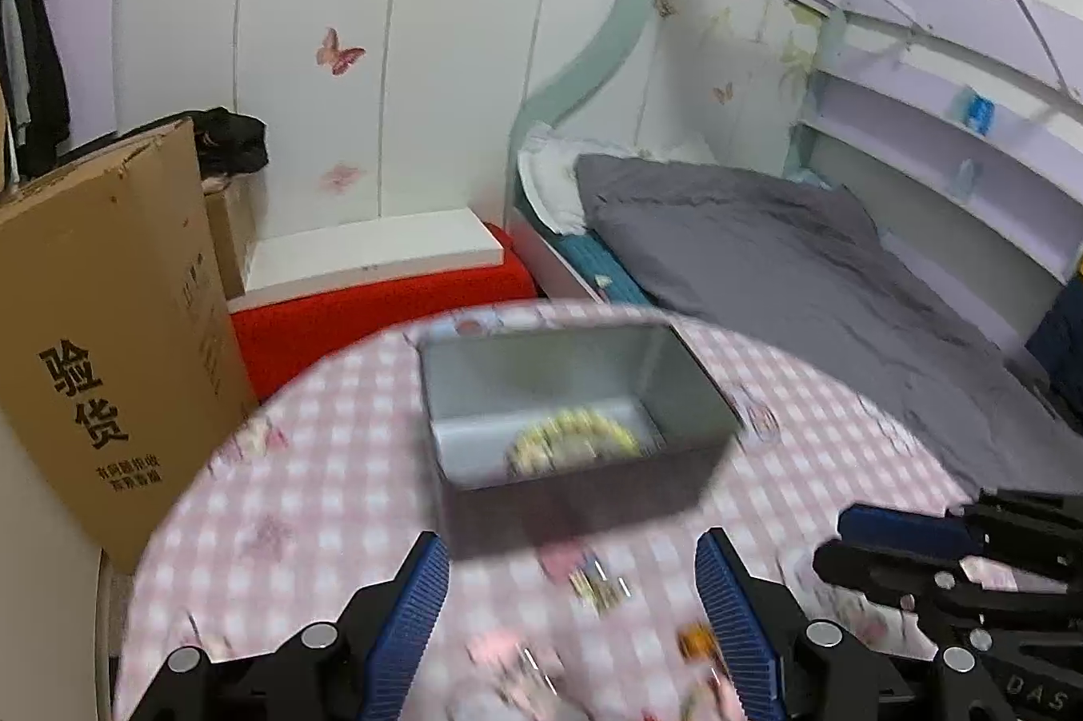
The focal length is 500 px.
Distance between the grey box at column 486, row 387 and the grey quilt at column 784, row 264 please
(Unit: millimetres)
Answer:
roughly 978mm
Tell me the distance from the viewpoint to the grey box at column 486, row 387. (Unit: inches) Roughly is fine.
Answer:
roughly 11in
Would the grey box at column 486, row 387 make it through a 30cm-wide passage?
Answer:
yes
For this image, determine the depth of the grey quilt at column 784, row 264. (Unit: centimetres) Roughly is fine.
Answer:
roughly 103cm
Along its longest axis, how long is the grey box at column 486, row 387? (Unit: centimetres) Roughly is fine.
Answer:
roughly 16cm
